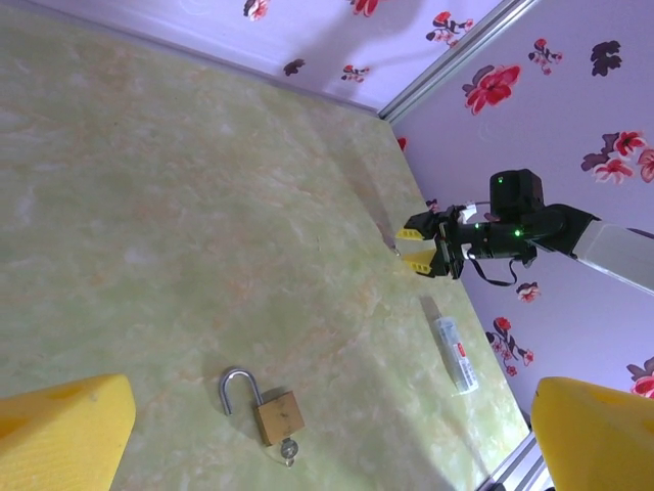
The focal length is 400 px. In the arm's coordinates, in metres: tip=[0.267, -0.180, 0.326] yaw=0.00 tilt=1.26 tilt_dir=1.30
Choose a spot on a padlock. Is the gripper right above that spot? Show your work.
Padlock: at (277, 416)
Spot straight below the gripper: (60, 484)
Offset right in the picture ≈ 0.168 m
Offset up in the picture ≈ 0.073 m
Picture right, in the arm's axes = (cos(yaw), sin(yaw)) = (cos(0.00), sin(0.00)) = (1.000, 0.000)
Picture up, in the arm's axes = (-sin(yaw), cos(yaw)) = (0.000, 1.000)
Move = offset right * picture right + offset up * picture up = 0.168 * (1.000, 0.000) + 0.073 * (0.000, 1.000) = (0.168, 0.073) m
Goal = tip + move = (0.267, -0.180) + (0.168, 0.073) = (0.435, -0.107) m
Length of the move = sqrt(0.168^2 + 0.073^2) = 0.183 m
Lined up (within 0.02 m)? 0.183 >= 0.02, so no
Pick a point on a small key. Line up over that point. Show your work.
Small key: at (288, 449)
Spot straight below the gripper: (60, 484)
Offset right in the picture ≈ 0.194 m
Offset up in the picture ≈ 0.048 m
Picture right, in the arm's axes = (cos(yaw), sin(yaw)) = (cos(0.00), sin(0.00)) = (1.000, 0.000)
Picture up, in the arm's axes = (-sin(yaw), cos(yaw)) = (0.000, 1.000)
Move = offset right * picture right + offset up * picture up = 0.194 * (1.000, 0.000) + 0.048 * (0.000, 1.000) = (0.194, 0.048) m
Goal = tip + move = (0.267, -0.180) + (0.194, 0.048) = (0.461, -0.132) m
Length of the move = sqrt(0.194^2 + 0.048^2) = 0.200 m
Lined up before the move (within 0.02 m)? 0.200 >= 0.02, so no
